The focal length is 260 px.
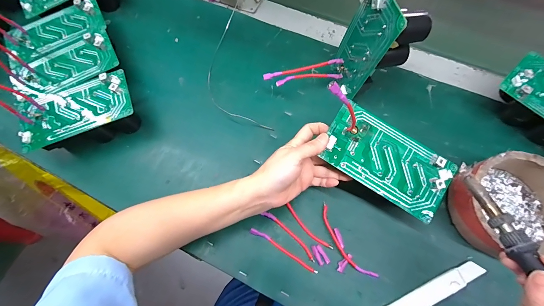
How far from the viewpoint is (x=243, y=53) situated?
0.448m

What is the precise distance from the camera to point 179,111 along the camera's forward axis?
1.360 ft

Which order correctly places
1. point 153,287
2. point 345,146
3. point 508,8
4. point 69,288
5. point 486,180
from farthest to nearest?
point 153,287 > point 508,8 > point 486,180 > point 345,146 > point 69,288

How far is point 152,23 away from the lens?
1.586ft

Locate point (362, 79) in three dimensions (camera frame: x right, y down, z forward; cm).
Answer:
(12.4, -10.1, 35.6)

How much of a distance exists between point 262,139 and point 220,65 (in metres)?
0.155

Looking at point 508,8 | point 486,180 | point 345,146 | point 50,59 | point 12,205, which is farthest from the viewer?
point 12,205

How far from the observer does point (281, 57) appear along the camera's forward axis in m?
0.445

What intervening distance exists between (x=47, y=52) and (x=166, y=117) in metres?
0.207

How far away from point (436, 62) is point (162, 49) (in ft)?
1.520

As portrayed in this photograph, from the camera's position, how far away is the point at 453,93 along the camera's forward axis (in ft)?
1.321

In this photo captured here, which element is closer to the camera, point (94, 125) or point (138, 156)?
point (94, 125)

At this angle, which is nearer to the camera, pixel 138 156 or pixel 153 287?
pixel 138 156

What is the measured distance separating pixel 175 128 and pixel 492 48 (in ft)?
2.247

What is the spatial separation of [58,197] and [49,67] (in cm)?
49.7

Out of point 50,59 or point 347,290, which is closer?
point 347,290

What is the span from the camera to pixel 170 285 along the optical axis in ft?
3.146

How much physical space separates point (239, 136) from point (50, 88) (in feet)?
0.929

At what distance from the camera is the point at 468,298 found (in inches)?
12.30

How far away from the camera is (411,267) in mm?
326

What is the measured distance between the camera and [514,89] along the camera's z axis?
1.104ft

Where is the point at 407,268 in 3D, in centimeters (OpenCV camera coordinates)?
(16.9, 14.4, 32.6)

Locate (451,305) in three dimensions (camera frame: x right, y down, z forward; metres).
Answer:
(0.215, 0.183, 0.313)
